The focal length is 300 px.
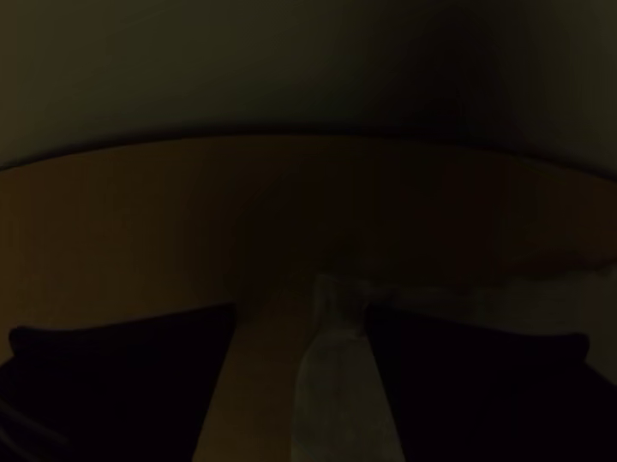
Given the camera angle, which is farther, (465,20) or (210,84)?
(210,84)

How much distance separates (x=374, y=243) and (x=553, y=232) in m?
0.124

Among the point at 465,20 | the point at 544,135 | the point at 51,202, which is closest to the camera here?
the point at 465,20

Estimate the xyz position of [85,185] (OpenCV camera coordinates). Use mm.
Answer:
(-125, -26, 130)

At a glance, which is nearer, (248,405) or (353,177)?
(248,405)

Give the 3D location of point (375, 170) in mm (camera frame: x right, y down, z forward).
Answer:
(33, -30, 141)

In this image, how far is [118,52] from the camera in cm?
10.3

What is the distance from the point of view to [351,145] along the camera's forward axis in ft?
0.476

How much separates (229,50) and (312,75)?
45mm

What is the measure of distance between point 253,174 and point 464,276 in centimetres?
11.2

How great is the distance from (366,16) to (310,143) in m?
0.070

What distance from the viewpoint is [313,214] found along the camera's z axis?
132mm

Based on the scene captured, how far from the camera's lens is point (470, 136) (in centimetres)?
17.2

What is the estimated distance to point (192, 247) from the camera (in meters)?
0.124

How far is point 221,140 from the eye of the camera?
14.2 centimetres

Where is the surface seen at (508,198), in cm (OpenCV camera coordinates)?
(11.5, -1.9, 14.2)

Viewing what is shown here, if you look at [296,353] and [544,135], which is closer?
[296,353]

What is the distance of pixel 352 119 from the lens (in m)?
0.166

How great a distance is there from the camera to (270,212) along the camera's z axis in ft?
0.430

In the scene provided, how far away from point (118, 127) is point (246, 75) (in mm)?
88

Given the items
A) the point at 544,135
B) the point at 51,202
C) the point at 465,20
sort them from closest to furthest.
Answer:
the point at 465,20 → the point at 51,202 → the point at 544,135

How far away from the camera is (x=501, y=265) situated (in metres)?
0.129

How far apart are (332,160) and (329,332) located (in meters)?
0.080
